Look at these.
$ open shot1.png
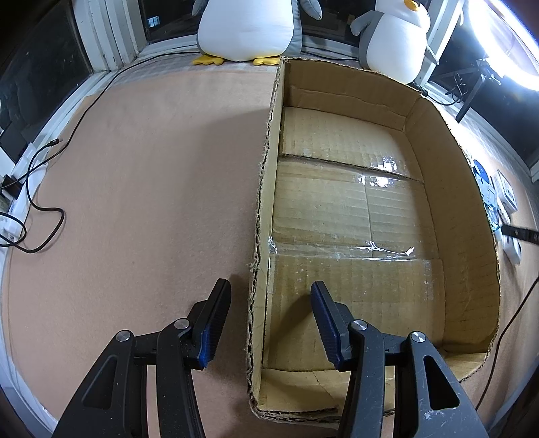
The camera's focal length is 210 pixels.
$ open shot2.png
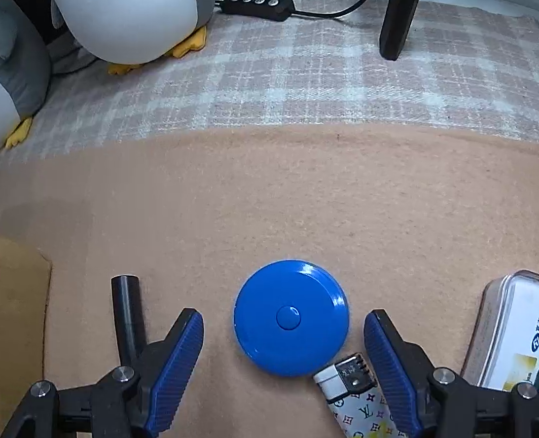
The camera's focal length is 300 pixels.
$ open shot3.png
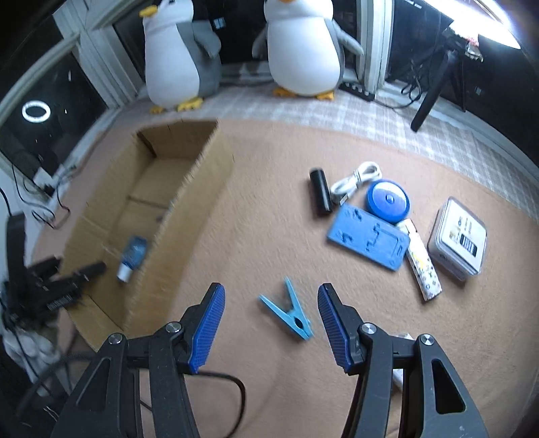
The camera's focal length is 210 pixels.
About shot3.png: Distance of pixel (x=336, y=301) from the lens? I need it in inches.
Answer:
approx. 3.8 inches
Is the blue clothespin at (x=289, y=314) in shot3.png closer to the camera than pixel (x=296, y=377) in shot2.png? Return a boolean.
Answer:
false
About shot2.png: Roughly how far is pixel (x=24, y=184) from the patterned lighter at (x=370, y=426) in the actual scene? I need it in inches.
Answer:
approx. 13.9 inches
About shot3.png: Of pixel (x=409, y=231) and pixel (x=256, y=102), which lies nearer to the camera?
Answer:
pixel (x=409, y=231)
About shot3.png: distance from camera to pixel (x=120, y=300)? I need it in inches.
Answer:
approx. 7.8 inches
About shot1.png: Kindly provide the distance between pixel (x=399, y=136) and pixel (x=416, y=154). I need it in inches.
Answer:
approx. 1.2 inches
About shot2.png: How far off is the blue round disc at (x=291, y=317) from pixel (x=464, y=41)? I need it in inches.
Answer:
approx. 8.8 inches
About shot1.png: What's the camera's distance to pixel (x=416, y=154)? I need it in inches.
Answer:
approx. 7.2 inches
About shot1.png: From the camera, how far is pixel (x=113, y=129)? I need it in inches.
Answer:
approx. 7.6 inches
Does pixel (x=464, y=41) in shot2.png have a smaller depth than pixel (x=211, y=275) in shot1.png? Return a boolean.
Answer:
false
